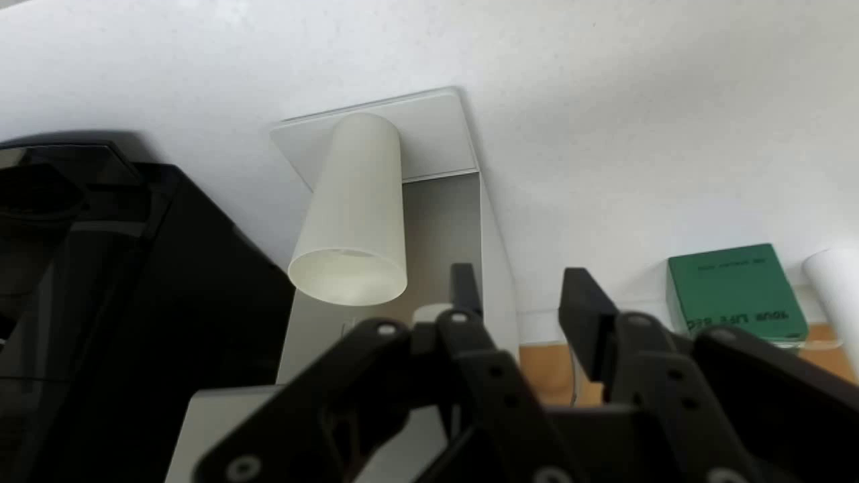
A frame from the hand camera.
(1) Would the part of the black machine at (x=182, y=323) survive a crop that discards the right half of the image?
Solution: yes
(2) Is the pixel column number of the green tissue box at (x=739, y=288) higher than that of the image's centre column?
Solution: yes
(3) To set a sponge in the opposite half of the image from the part of the black machine at (x=182, y=323), should the robot put it in the right or left half?
Solution: right
